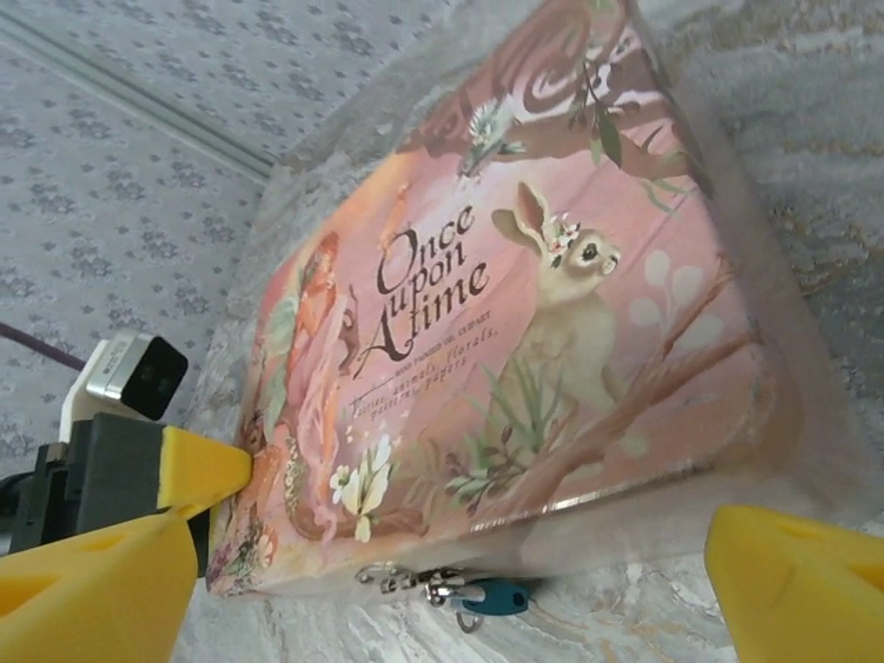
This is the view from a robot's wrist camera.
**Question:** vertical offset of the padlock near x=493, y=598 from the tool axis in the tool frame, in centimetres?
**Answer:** down 9.7cm

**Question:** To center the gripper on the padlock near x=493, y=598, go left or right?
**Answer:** right

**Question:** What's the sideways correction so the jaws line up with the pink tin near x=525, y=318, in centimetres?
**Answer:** right 2.1cm

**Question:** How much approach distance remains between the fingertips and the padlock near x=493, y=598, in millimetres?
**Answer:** about 64mm

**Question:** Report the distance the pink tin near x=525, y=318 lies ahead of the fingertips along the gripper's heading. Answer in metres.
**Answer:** about 0.062m

